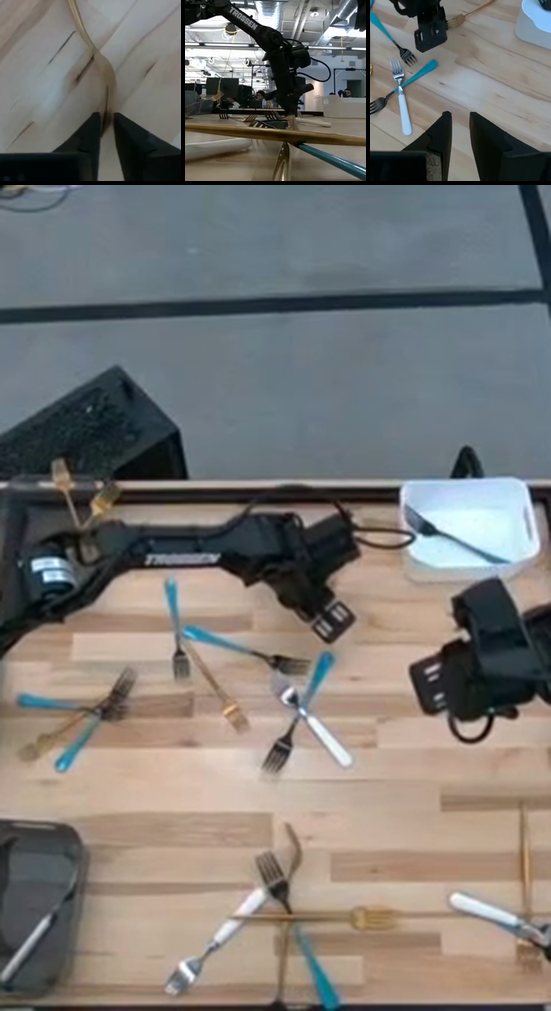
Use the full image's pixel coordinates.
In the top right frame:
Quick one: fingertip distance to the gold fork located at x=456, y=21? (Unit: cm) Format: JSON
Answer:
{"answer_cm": 31.8}
